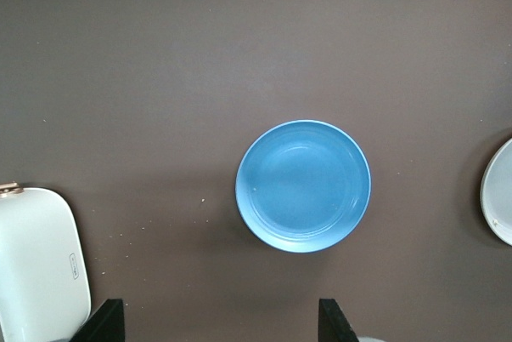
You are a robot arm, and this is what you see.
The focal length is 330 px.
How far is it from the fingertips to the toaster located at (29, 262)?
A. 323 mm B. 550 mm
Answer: A.
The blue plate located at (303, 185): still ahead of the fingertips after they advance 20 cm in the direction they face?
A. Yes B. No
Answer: A.
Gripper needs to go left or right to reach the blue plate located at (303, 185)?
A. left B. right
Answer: B.
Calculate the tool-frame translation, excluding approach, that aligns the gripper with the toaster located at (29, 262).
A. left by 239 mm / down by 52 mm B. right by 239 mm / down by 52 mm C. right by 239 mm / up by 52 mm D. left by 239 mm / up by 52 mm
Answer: A.
